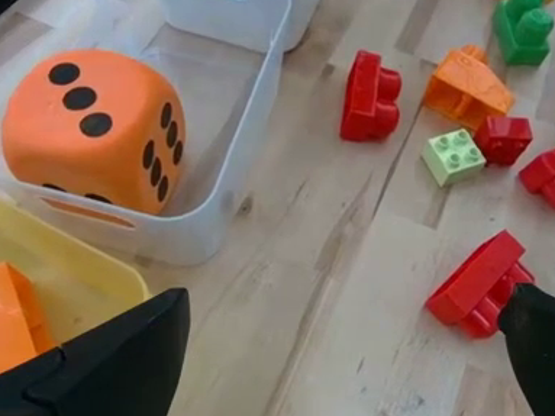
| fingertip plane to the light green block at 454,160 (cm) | 23 |
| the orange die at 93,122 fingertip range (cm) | 20 |
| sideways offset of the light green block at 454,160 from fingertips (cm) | right 10 |
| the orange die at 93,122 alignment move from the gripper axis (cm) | left 12 and up 2 |
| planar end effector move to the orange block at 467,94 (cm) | right 11 and up 3 |
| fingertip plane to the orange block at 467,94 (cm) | 27 |
